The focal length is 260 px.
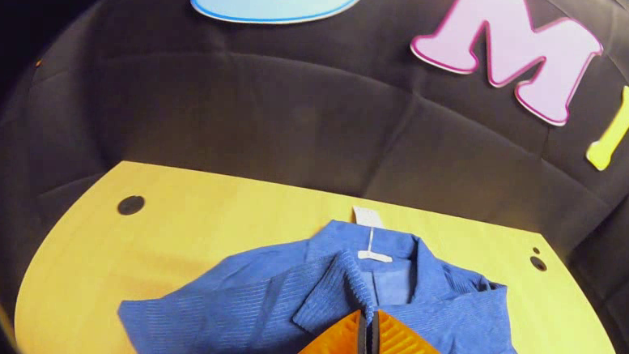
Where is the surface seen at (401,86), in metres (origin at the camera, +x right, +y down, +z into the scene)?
(0.125, -0.165, 0.365)

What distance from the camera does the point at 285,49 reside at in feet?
1.101

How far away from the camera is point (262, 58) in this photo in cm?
34.2

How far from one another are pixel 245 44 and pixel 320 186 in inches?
12.46

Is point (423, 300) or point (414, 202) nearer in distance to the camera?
point (423, 300)

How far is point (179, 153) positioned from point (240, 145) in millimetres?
124

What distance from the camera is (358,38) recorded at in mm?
322

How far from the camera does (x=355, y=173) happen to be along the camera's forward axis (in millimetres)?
470

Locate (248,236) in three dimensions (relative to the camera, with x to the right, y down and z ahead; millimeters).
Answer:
(-102, 97, 378)

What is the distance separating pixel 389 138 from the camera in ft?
1.388

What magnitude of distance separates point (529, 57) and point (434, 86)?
0.645 feet

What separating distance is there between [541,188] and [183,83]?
0.777 m

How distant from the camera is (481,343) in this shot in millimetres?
193

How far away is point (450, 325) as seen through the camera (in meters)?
0.217

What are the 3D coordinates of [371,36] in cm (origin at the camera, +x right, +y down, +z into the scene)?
(6.6, -23.5, 31.8)

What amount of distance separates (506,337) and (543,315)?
17.2cm

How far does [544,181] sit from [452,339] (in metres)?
0.504

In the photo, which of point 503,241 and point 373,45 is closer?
point 373,45

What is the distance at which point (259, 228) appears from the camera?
1.295 feet

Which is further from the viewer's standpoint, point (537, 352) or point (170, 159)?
point (170, 159)

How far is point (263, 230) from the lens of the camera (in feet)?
1.290
